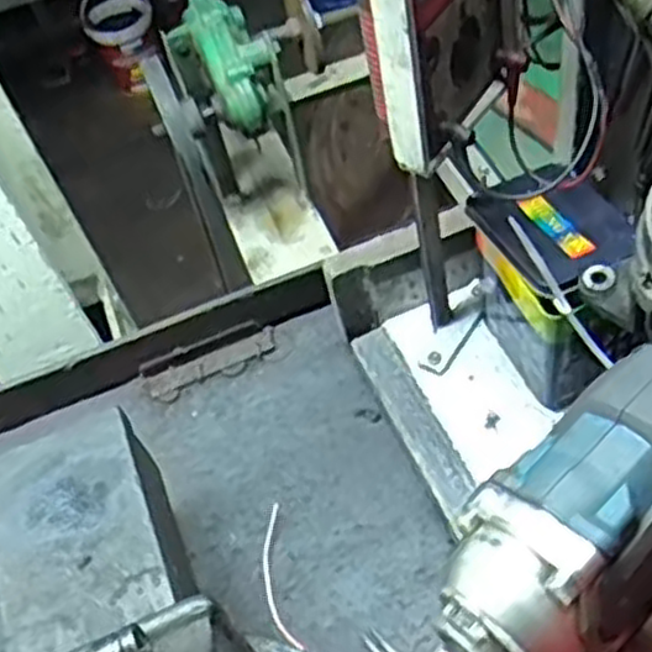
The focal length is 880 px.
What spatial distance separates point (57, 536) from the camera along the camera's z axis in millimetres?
573

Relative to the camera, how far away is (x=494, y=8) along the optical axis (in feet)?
1.822

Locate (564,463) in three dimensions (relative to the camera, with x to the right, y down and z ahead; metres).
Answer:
(0.080, 0.046, 0.284)

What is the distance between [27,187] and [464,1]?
781mm

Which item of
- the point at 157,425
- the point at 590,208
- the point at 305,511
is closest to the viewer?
the point at 590,208

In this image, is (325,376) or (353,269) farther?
(325,376)

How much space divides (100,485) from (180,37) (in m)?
0.549

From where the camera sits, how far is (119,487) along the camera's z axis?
0.590 meters

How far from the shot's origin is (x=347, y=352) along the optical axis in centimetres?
83.9

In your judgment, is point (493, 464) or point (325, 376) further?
point (325, 376)

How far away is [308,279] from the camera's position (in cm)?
82.1

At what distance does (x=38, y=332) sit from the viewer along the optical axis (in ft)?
3.064

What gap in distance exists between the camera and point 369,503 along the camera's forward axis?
0.723 meters

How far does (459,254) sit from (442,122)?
0.803ft

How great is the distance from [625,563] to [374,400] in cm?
52.8

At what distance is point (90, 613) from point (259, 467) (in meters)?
0.257

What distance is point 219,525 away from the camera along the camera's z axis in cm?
74.0

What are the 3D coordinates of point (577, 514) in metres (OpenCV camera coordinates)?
(0.080, 0.060, 0.269)

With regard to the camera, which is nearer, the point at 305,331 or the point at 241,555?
the point at 241,555

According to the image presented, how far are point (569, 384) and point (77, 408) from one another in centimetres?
45.1

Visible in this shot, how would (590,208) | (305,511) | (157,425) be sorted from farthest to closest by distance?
1. (157,425)
2. (305,511)
3. (590,208)

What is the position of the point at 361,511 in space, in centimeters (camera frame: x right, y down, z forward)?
(3.0, 15.4, 72.0)

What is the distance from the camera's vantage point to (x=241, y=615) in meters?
0.673
